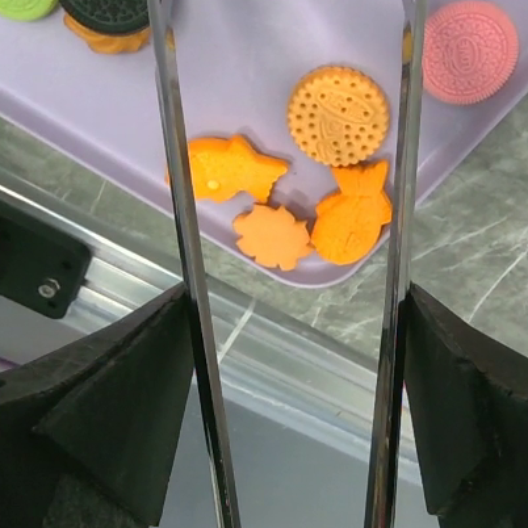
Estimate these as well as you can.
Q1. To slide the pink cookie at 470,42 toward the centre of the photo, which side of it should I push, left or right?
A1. right

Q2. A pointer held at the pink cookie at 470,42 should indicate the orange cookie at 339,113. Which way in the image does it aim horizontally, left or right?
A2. left

